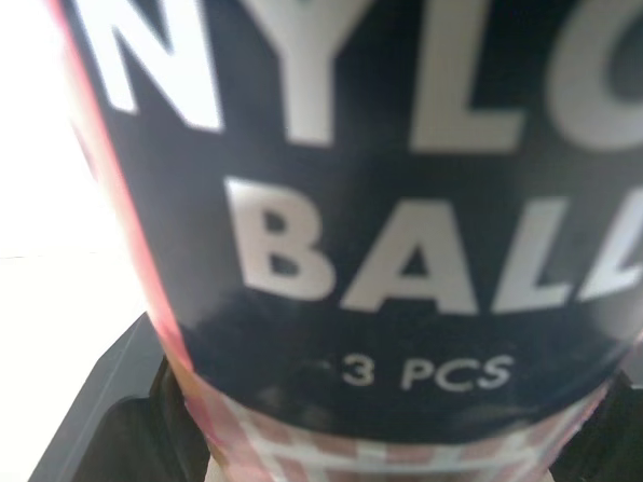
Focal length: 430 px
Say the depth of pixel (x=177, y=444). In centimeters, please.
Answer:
6.2
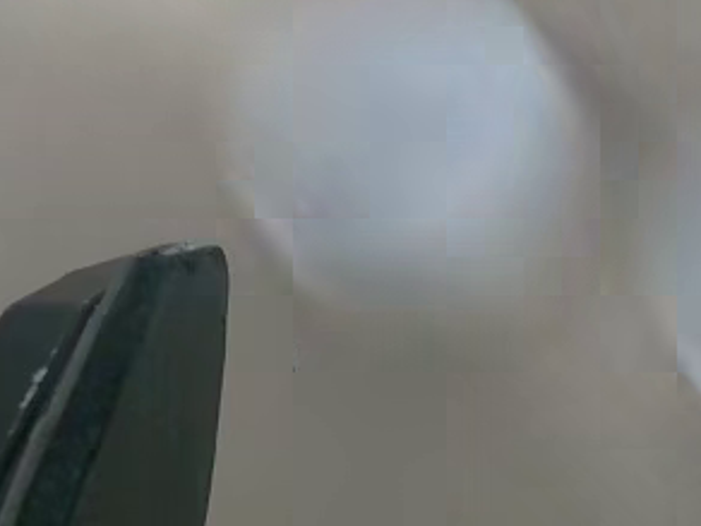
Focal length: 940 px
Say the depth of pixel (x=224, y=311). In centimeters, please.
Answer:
10.3
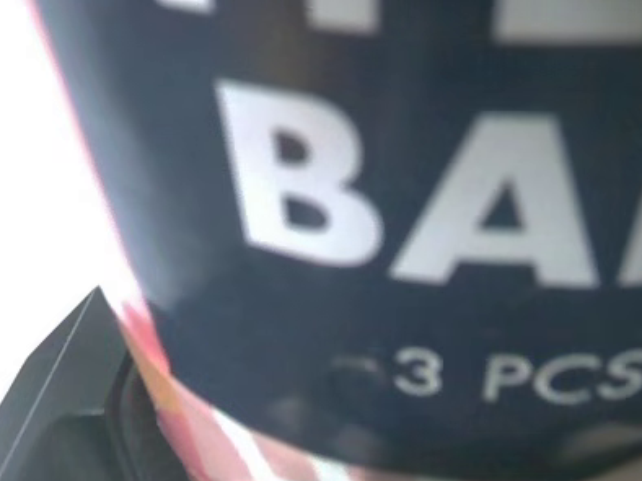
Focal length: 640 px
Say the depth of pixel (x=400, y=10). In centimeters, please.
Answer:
3.3
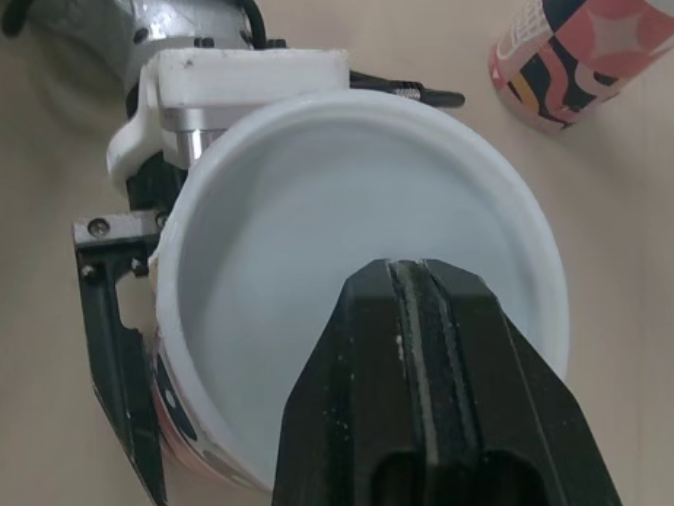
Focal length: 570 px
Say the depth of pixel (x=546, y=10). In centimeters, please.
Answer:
26.7
